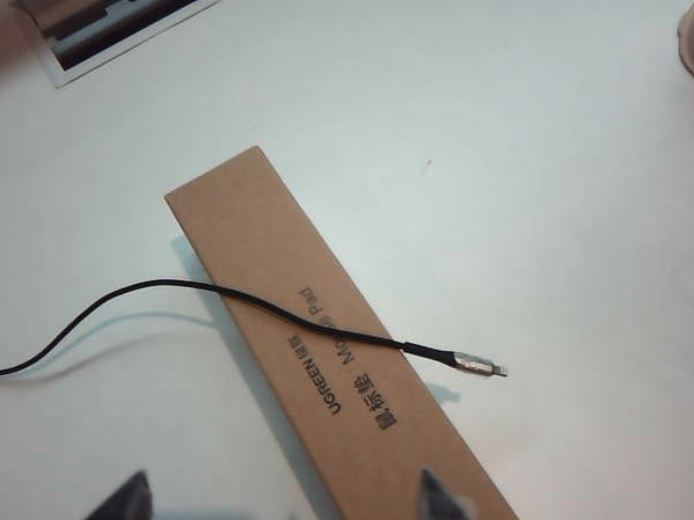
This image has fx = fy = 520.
### How far in front of the end effector tip, along its axis, is the box at pixel x=334, y=370? Answer in centimeters. Format: JSON
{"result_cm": 14.6}

